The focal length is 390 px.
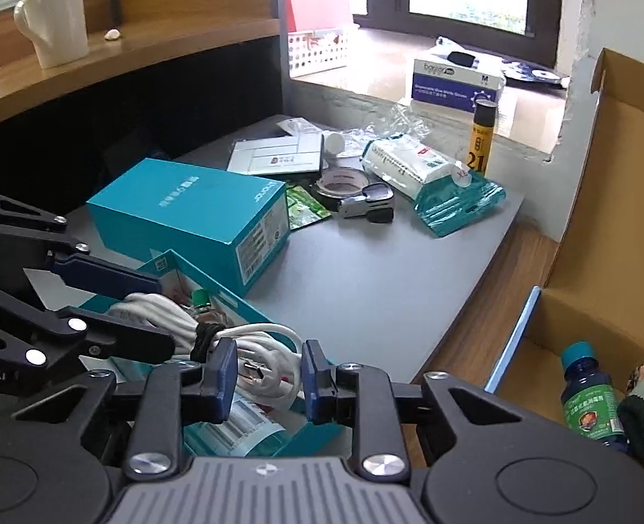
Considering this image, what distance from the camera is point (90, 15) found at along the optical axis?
28.24 inches

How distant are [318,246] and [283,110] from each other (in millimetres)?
360

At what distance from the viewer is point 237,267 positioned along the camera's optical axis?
0.867 feet

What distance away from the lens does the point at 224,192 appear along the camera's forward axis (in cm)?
29.6

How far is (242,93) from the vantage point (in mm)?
540

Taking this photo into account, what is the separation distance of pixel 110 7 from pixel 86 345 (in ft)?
3.336

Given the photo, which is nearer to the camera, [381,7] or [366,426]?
[366,426]

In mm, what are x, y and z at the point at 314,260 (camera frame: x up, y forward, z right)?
(1, 318, -6)

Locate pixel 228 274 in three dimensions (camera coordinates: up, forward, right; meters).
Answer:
(-0.009, 0.269, -0.064)

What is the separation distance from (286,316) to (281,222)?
0.274ft

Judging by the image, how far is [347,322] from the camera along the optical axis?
0.275 m

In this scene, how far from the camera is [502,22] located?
1.101 meters

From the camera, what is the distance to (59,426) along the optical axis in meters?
0.057

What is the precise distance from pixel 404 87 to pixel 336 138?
223 millimetres

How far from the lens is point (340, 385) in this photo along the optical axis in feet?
0.342

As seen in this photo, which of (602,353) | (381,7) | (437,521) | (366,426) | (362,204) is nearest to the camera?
(437,521)
